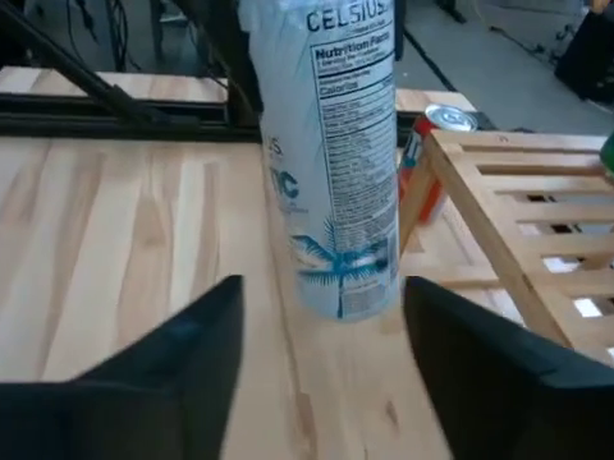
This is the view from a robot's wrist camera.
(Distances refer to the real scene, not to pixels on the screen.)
d(point 54,334, point 315,171) = 28.2 cm
depth of point 376,419 = 31.7 cm
lens-to-point 200,367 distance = 7.3 cm
est. distance point 376,419 to point 511,405 = 27.6 cm
depth at point 129,142 = 52.0 cm
depth at point 54,334 = 32.5 cm
